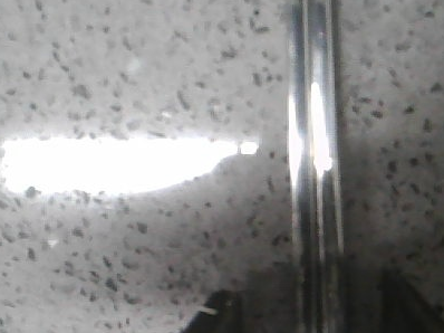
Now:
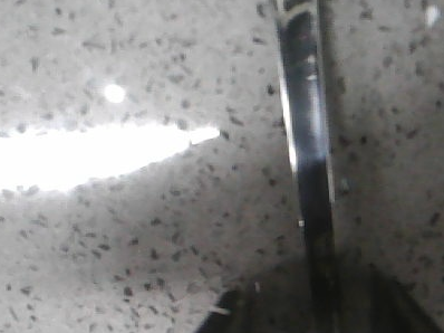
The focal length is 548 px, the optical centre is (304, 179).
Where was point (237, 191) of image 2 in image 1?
out of view
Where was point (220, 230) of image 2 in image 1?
out of view
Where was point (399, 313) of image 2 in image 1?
on the gripper
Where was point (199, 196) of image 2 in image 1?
out of view
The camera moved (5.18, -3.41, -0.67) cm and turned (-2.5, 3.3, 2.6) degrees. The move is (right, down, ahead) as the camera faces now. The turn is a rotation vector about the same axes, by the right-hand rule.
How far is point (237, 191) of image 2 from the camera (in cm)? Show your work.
Match in image 1: out of view, so can't triangulate
Depth ≈ 11.7 cm
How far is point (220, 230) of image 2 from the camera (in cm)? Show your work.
Match in image 1: out of view, so can't triangulate
Depth ≈ 12.0 cm
